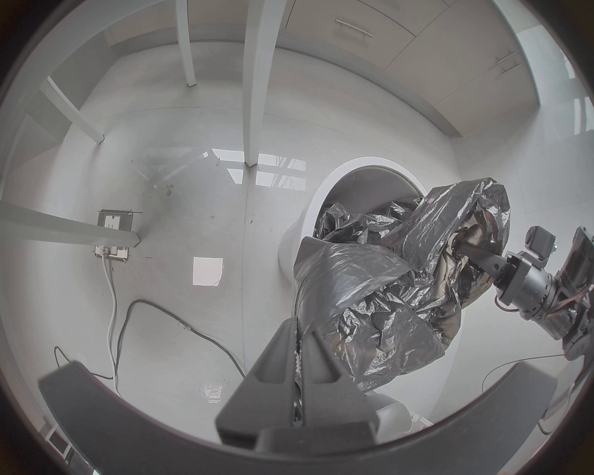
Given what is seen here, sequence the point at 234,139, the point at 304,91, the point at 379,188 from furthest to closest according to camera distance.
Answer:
the point at 304,91 > the point at 234,139 > the point at 379,188

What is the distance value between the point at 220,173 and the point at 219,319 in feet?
1.108

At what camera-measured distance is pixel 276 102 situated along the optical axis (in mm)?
407

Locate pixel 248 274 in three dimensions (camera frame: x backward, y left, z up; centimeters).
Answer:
(-34.8, 10.8, -8.2)

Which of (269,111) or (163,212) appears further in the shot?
(269,111)

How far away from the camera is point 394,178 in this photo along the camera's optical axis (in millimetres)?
191

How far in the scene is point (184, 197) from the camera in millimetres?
319

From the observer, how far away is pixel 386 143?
529 mm

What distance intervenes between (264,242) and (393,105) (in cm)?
90.2

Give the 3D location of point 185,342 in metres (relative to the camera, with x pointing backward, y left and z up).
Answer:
(-0.285, 0.256, -0.241)

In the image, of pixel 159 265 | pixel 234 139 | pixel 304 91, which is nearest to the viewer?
pixel 159 265

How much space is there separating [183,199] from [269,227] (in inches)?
8.38

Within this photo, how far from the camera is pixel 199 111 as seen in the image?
13.24 inches

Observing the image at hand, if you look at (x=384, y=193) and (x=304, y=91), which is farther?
(x=304, y=91)

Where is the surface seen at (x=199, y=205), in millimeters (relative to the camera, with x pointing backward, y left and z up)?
(-328, 220, 73)

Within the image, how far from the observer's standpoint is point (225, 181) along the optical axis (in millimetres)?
350

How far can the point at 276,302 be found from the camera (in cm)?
36.2

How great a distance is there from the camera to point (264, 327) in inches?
13.65

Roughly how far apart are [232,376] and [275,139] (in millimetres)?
623

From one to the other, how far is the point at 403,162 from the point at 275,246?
0.607 metres

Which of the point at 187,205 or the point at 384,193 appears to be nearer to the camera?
the point at 384,193

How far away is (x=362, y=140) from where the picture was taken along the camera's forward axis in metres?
0.491
